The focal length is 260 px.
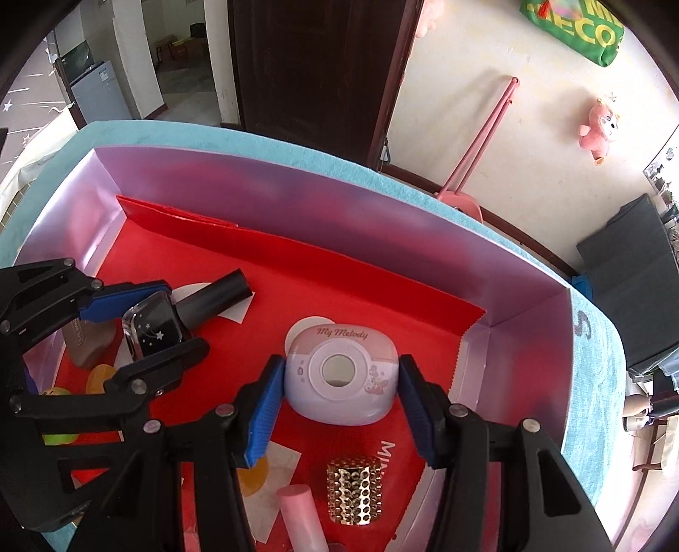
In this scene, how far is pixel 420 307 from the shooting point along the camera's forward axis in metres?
0.13

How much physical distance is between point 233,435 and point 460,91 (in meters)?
1.07

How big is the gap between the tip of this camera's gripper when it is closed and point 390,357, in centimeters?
3.3

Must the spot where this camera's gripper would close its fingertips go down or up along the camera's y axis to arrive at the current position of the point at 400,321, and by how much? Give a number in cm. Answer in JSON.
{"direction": "up", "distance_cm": 2.2}

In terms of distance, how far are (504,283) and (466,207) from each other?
1129mm

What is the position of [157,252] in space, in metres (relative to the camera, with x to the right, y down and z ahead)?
(-0.123, -0.028, 0.142)

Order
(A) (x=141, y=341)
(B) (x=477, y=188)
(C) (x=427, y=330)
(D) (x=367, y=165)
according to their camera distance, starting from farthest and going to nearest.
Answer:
(B) (x=477, y=188) → (D) (x=367, y=165) → (C) (x=427, y=330) → (A) (x=141, y=341)

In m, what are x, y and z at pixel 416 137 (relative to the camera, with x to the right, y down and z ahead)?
(0.324, -0.667, 0.925)

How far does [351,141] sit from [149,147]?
0.83 meters

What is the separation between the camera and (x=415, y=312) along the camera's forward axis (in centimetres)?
13.2

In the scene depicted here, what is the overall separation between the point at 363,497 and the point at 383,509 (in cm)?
3.4

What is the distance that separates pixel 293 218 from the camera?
0.373 feet

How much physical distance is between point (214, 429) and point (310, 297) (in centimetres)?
8.7

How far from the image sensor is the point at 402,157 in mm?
1054

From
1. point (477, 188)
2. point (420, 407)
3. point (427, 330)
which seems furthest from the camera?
point (477, 188)

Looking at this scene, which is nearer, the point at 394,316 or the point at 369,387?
the point at 369,387

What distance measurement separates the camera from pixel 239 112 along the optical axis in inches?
39.25

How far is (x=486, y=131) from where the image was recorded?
2.300 feet

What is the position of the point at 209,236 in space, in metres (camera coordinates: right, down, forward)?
(-0.075, -0.033, 0.132)

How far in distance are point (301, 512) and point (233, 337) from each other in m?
0.10

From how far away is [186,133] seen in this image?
198mm

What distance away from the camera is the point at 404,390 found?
98 mm

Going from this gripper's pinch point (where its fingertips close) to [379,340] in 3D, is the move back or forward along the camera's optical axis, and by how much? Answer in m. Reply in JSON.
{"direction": "back", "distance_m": 0.021}

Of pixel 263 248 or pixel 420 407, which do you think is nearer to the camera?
pixel 420 407

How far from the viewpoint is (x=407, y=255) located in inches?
4.37

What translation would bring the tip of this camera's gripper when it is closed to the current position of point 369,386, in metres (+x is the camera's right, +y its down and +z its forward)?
(0.011, 0.000, -0.031)
